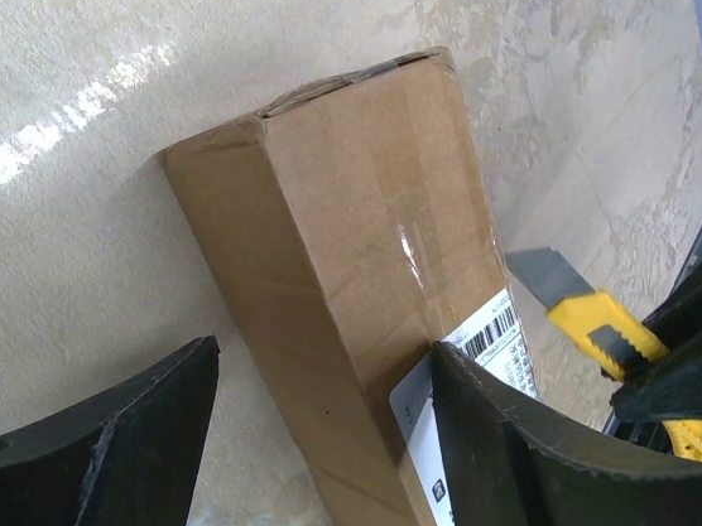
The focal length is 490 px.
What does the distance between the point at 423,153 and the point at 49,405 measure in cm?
13.5

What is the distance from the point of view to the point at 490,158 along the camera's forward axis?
267mm

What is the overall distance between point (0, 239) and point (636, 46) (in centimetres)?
41.3

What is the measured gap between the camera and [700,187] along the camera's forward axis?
461mm

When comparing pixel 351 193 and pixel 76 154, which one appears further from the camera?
pixel 76 154

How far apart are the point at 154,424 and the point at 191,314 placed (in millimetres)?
77

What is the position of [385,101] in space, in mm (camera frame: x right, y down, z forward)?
(9, -41, 127)

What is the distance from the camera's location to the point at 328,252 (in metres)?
0.120

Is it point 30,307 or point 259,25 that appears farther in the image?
point 259,25

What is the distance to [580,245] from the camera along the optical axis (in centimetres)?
33.2

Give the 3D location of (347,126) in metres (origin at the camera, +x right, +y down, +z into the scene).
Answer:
(-0.001, -0.033, 0.120)

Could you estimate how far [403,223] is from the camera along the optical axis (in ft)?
0.445

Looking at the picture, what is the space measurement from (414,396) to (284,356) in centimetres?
4.3

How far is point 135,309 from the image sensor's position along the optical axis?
0.161 m

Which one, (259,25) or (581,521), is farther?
(259,25)

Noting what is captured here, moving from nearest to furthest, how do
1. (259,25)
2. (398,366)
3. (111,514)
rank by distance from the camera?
1. (111,514)
2. (398,366)
3. (259,25)

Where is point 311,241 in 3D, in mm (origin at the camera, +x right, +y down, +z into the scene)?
(-9, -5, 117)

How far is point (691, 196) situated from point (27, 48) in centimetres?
51.0

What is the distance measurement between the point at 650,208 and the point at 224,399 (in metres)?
0.373

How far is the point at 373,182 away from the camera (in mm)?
127

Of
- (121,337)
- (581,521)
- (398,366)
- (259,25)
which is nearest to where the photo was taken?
(581,521)

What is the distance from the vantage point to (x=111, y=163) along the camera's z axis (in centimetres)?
15.4

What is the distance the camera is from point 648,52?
375mm
